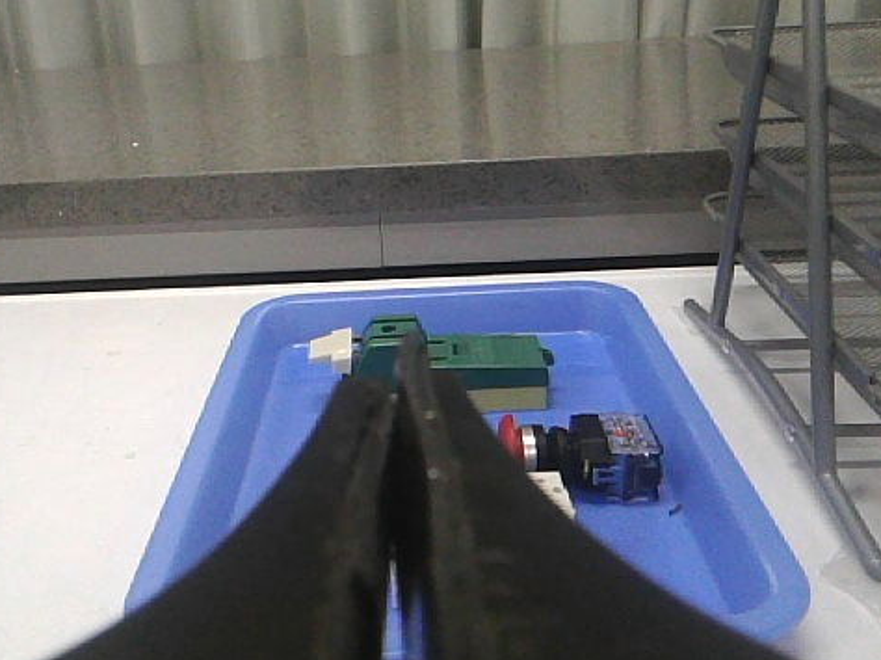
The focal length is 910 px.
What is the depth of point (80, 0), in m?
1.27
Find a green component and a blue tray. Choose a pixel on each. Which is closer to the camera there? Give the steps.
Green component: at (500, 369), depth ≈ 51.8 cm
Blue tray: at (709, 540), depth ≈ 40.0 cm
Compare the depths: 40.0 < 51.8
Answer: blue tray
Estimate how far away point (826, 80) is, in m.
0.41
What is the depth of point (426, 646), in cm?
7.8
